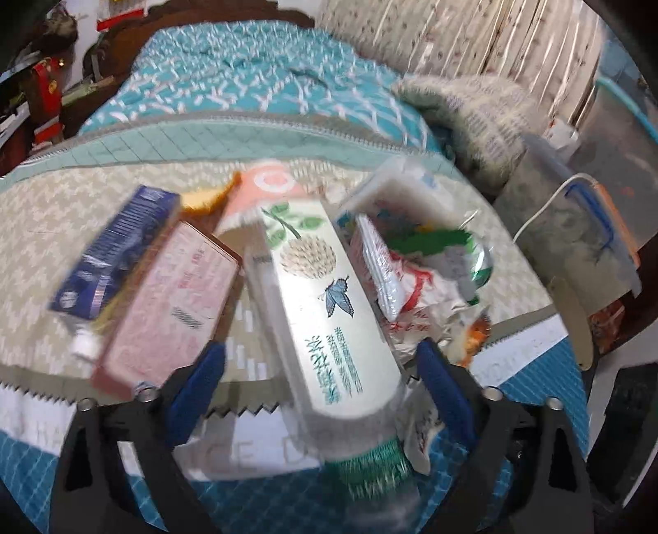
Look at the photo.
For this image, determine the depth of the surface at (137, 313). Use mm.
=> 106
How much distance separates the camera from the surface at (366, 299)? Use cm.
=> 12.3
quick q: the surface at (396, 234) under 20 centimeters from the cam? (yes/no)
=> yes
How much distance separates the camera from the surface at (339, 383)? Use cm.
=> 9.9
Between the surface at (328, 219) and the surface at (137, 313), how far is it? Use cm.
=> 12.0
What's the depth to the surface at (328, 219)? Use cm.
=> 14.6
